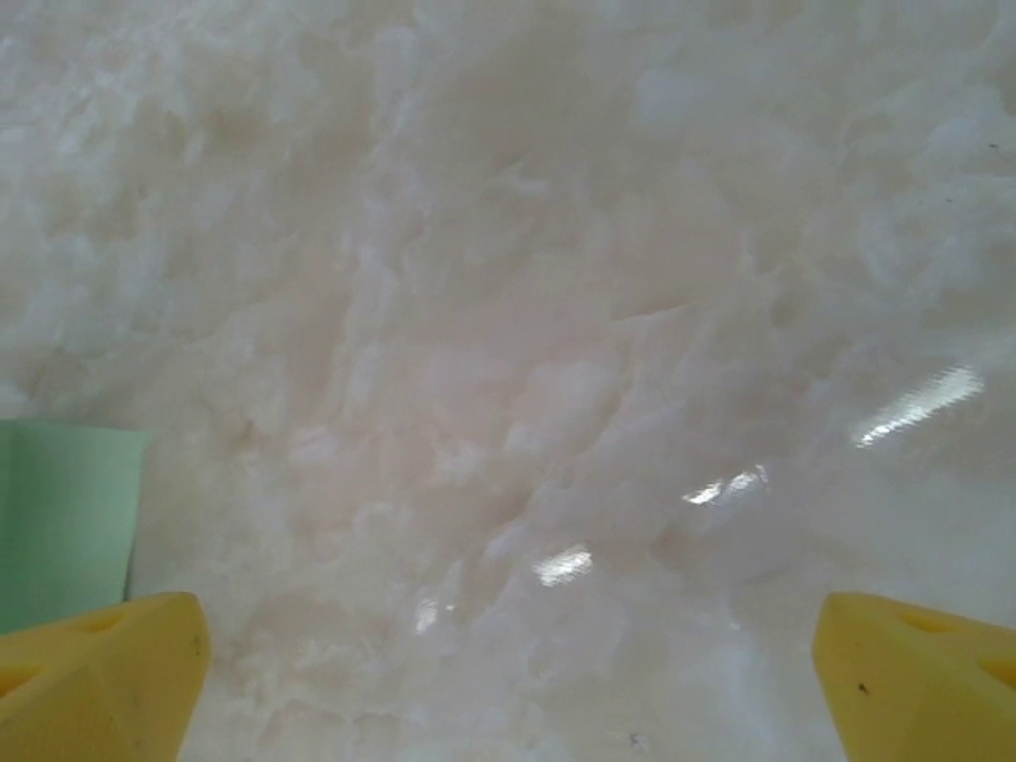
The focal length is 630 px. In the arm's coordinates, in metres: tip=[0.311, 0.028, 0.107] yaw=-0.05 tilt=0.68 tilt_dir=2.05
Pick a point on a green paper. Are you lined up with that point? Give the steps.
Green paper: pixel (69, 477)
Going straight down, the gripper lands at: (636, 545)
Offset right in the picture ≈ -0.251 m
Offset up in the picture ≈ 0.018 m
Picture right, in the arm's axes = (cos(yaw), sin(yaw)) = (cos(-0.05), sin(-0.05)) = (0.999, -0.050)
Picture up, in the arm's axes = (-sin(yaw), cos(yaw)) = (0.050, 0.999)
Move = offset right * picture right + offset up * picture up = -0.251 * (0.999, -0.050) + 0.018 * (0.050, 0.999) = (-0.250, 0.031) m
Target = tip + move = (0.311, 0.028) + (-0.250, 0.031) = (0.061, 0.059) m
Length of the move = sqrt((-0.250)^2 + 0.031^2) = 0.252 m
Lined up (within 0.02 m)? 0.252 >= 0.02, so no
